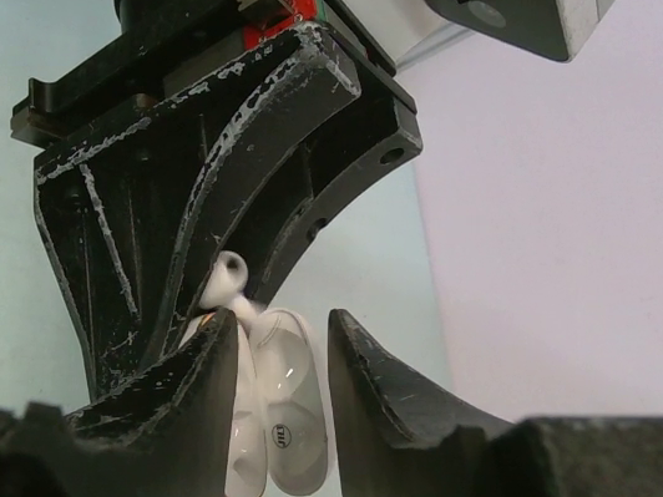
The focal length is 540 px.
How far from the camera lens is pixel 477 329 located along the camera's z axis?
30.49 inches

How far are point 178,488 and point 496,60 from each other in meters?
0.888

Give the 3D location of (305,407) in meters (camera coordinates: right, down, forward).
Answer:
(-0.007, 0.045, 0.150)

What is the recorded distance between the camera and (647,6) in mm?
745

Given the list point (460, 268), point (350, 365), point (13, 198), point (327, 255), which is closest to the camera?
point (350, 365)

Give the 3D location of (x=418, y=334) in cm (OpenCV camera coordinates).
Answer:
(11.4, 11.6, 73.2)

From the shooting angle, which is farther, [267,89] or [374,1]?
[374,1]

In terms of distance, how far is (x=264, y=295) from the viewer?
16.7 cm

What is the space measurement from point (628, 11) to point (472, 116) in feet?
0.768

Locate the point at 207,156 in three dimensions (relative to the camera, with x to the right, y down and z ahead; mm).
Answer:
(-30, -22, 129)

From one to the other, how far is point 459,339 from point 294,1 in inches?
28.24

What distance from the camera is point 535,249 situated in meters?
0.755

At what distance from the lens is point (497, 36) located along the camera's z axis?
135 millimetres

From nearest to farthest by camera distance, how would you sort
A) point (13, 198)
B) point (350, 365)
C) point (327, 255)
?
1. point (350, 365)
2. point (13, 198)
3. point (327, 255)

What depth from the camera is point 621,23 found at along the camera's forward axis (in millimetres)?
758

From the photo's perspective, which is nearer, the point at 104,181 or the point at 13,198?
the point at 104,181

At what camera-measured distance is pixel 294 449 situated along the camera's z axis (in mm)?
148

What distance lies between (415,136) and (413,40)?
0.027 metres

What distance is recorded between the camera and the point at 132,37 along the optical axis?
13.5 cm

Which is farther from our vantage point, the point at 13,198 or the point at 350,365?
the point at 13,198

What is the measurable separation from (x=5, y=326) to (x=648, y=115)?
29.54 inches

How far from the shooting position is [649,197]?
0.688 meters

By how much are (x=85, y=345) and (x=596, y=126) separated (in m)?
0.754
